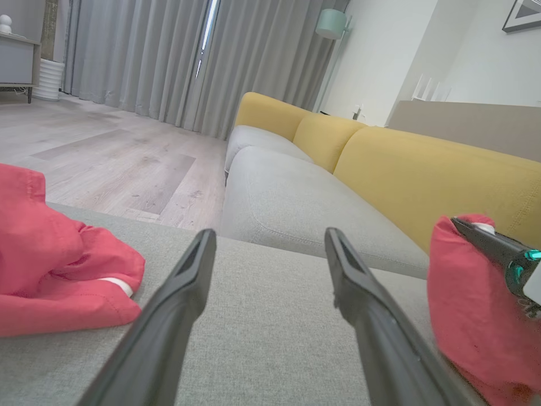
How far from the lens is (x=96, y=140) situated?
190.2 centimetres

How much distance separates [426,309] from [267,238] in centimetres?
33.2

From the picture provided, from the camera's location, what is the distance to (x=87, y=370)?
176 millimetres

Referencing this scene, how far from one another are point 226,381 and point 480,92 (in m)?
1.936

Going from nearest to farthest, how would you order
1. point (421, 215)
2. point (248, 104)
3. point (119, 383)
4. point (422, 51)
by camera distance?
point (119, 383), point (421, 215), point (422, 51), point (248, 104)

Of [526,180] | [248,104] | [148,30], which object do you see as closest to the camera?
[526,180]

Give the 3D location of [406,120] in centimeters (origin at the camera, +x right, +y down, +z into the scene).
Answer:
(82.5, -50.2, 169.6)

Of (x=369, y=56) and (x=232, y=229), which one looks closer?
(x=232, y=229)

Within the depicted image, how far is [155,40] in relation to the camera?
3.106 metres

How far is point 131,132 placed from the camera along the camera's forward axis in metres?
2.400

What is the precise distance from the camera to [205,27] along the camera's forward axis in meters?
3.139

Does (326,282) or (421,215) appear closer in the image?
(326,282)

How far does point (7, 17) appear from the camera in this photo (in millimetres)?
2005

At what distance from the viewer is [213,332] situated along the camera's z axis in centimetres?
23.8

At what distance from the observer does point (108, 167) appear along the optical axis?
152.2cm

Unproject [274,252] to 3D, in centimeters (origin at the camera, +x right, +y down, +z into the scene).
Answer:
(0.7, 8.0, 44.2)

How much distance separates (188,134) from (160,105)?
0.576 meters

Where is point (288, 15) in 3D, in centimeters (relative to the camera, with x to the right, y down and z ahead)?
(21.0, -213.7, 320.3)

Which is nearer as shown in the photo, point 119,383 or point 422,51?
point 119,383

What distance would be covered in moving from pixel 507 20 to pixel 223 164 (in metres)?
2.005

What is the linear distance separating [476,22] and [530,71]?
0.621m

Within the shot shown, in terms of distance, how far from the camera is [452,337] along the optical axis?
27.7 cm

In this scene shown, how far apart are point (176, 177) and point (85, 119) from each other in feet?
4.256
